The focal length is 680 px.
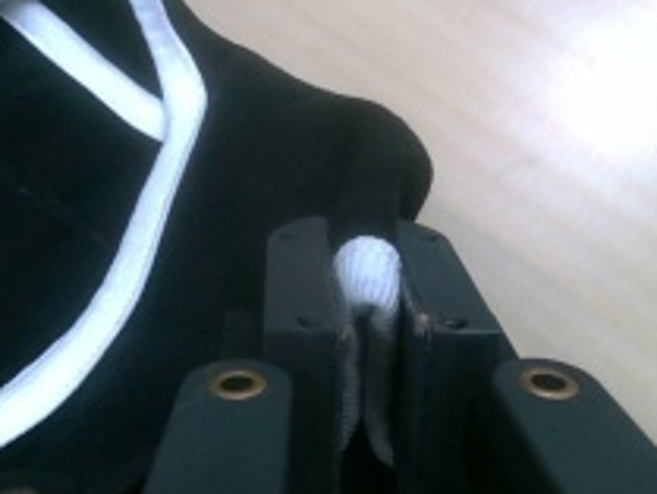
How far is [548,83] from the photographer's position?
0.834 ft

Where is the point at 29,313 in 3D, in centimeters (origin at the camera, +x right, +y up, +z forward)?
(-7.7, -1.7, 17.1)

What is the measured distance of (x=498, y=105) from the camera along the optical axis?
24.6 centimetres

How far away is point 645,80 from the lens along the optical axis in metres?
0.261

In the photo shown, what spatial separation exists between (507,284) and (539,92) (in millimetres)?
84

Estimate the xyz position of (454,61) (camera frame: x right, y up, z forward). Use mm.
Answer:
(46, 69, 255)

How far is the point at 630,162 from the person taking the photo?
9.40 inches

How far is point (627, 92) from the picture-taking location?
0.257 metres

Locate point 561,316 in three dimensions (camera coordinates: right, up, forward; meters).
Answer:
(0.067, -0.020, 0.203)

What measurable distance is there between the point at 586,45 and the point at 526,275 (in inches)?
4.40

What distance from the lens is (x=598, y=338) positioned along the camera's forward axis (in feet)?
0.659

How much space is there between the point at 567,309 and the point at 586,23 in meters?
0.133

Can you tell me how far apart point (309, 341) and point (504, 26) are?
22.4cm

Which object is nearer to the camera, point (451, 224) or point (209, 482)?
point (209, 482)

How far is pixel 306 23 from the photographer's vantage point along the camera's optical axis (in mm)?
257

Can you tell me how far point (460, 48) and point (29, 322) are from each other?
18.1cm

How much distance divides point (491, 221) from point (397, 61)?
0.241ft

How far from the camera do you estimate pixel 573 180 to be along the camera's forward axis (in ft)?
0.759

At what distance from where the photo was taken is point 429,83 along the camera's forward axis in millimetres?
247
